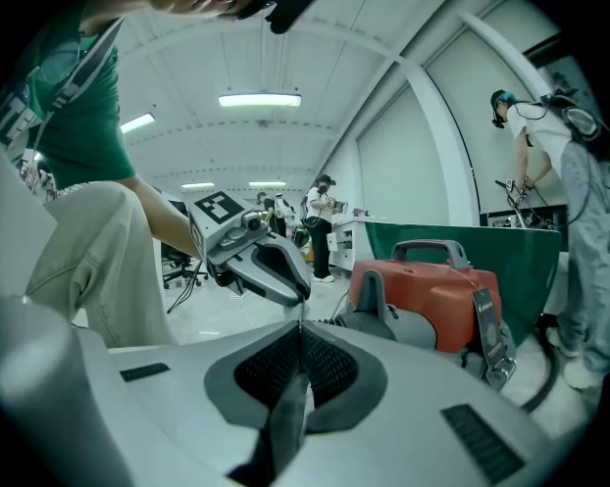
A string stretched from the spot at pixel <349, 151> to the spot at pixel <332, 204> would measure 5.2 feet.
A string stretched from the spot at pixel <168, 294> to the spot at pixel <345, 235> would measure 7.0 feet.
A string stretched from the spot at pixel <203, 165> to the spot at pixel <351, 185> would measure 13.5 feet.
Comparing the spot at pixel <332, 204> and the spot at pixel <203, 165>, the smaller distance from the camera belongs to the spot at pixel <332, 204>.
The camera sees the spot at pixel <329, 123> at a depth of 8.2 feet.
